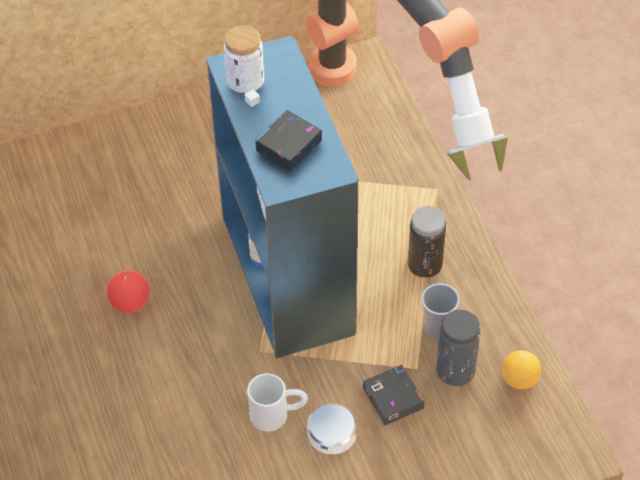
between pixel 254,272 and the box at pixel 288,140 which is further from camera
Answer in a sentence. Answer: My answer is pixel 254,272.
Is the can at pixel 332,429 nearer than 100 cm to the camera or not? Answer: No.
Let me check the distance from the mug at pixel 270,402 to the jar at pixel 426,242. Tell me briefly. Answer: Straight line: 40 cm.
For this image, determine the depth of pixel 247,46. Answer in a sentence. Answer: Pixel 247,46 sits about 248 cm away.
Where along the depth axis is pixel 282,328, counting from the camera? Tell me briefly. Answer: Looks like 271 cm.
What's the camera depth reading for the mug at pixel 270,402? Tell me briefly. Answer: Somewhere near 272 cm.
